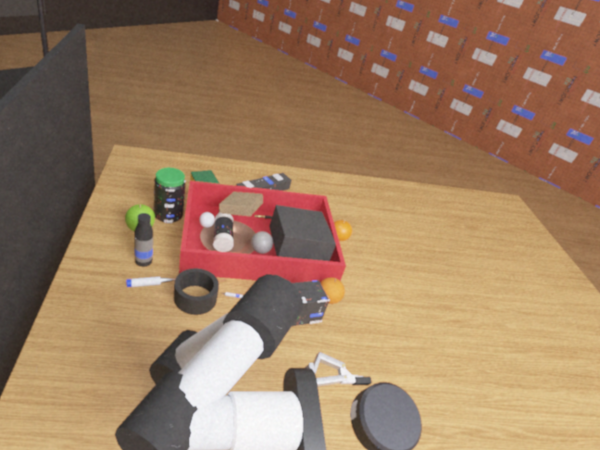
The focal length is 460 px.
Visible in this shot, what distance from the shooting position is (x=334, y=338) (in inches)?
41.16

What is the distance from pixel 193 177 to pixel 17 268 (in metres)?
0.572

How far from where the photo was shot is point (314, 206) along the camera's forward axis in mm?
1372

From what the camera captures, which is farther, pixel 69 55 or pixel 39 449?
pixel 69 55

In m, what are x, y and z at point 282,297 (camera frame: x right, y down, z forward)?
(-0.022, 0.091, 0.573)

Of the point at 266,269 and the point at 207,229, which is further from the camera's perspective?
the point at 207,229

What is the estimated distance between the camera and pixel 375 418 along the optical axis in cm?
57.1

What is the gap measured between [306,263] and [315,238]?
0.068m

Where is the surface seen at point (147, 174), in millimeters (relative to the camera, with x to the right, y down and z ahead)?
(-472, -156, 1389)

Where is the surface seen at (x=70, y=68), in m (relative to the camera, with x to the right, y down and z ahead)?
(-0.611, -0.419, 1.176)

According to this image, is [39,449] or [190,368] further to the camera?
[39,449]

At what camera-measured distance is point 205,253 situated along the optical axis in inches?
41.69

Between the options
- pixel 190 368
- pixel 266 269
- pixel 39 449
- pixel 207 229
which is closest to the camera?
pixel 190 368

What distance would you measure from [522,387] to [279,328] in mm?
759

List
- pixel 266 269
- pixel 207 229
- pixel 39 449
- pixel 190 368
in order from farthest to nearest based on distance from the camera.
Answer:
pixel 207 229 > pixel 266 269 > pixel 39 449 > pixel 190 368

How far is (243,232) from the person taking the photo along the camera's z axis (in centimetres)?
124.8

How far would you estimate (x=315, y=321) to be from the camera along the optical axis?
1064 mm

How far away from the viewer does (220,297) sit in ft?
3.485

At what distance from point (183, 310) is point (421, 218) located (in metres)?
0.859

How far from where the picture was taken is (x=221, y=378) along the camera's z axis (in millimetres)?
513

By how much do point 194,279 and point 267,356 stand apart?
21.23 inches

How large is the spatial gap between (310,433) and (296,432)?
1.7 cm

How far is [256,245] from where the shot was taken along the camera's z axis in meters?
1.158
